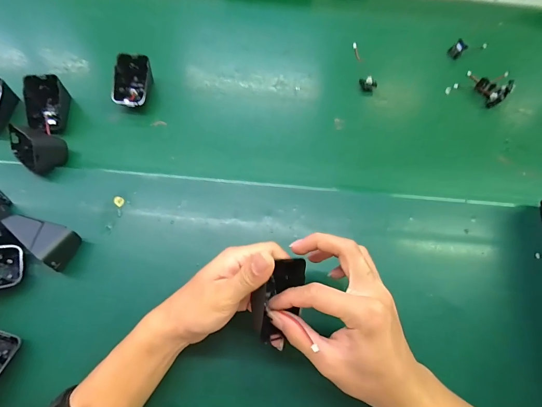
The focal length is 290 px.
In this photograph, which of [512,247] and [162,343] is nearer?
[162,343]

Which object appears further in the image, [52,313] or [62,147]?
[62,147]

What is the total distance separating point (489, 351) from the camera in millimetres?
331

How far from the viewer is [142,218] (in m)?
0.341

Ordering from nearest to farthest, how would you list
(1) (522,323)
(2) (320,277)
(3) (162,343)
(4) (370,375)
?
(4) (370,375) < (3) (162,343) < (2) (320,277) < (1) (522,323)

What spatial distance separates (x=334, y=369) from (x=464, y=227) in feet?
0.811

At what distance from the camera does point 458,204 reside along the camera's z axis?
365 millimetres

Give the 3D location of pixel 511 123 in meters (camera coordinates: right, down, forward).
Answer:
(0.347, -0.115, 0.418)

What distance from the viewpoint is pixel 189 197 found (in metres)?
0.348

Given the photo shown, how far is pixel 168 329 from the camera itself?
23.9cm

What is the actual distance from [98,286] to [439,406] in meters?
0.337

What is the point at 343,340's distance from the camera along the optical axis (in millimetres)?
221

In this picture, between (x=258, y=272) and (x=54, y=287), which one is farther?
(x=54, y=287)

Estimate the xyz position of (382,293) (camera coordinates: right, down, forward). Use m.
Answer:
(0.088, 0.071, 0.228)

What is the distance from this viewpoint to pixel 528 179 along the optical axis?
38.1cm

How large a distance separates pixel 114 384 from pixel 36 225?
0.181 meters

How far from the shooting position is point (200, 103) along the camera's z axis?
0.744 meters

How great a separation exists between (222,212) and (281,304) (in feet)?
0.473

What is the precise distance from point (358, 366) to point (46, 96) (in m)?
0.474

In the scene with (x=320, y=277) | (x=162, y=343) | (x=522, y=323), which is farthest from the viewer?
(x=522, y=323)

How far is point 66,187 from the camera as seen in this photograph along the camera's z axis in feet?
1.175

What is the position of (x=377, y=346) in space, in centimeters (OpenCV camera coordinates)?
(7.6, 10.1, 20.6)

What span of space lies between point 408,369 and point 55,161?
427mm
